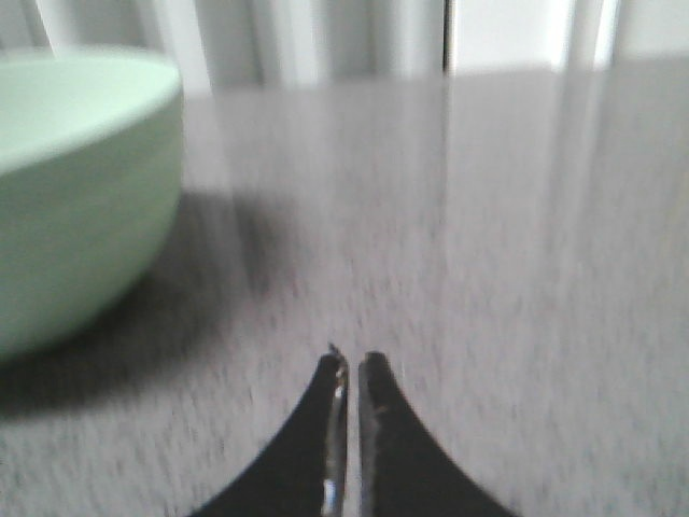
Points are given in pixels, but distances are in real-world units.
Question: Pixel x=410, y=341 and pixel x=126, y=249: distance? Round it.
Answer: 12 centimeters

Question: Does pixel x=126, y=249 sit beyond the 50 centimeters mark from the camera? Reply YES or NO.
Answer: NO

Question: Does pixel x=649, y=274 appear closer to the camera than pixel x=498, y=187 in this picture? Reply YES or NO.
Answer: YES

